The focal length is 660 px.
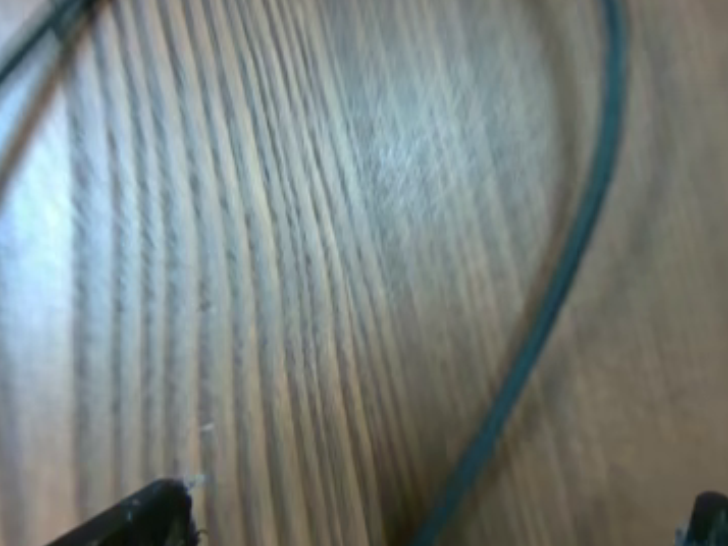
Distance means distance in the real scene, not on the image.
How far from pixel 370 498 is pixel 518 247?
0.064 metres

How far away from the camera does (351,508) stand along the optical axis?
0.145 metres

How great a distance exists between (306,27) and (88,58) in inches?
1.88

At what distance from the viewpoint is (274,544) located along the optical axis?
145 mm

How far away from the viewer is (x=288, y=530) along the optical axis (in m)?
0.145

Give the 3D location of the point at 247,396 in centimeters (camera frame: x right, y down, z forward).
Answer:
(-2.5, 2.7, 14.7)

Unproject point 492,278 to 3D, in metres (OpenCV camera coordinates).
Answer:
(0.029, 0.001, 0.145)

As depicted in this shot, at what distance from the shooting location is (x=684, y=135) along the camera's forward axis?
14.4 cm

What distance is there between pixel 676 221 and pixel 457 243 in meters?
0.050

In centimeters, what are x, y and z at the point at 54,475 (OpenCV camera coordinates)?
(-6.6, 4.4, 14.9)

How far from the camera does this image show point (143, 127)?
151 millimetres

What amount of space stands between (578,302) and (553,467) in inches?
1.47

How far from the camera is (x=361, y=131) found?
0.487 feet

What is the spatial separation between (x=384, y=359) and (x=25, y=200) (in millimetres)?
84

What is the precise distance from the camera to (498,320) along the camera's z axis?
14.5 cm

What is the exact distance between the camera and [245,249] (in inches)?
5.86

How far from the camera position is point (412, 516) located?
5.66 inches
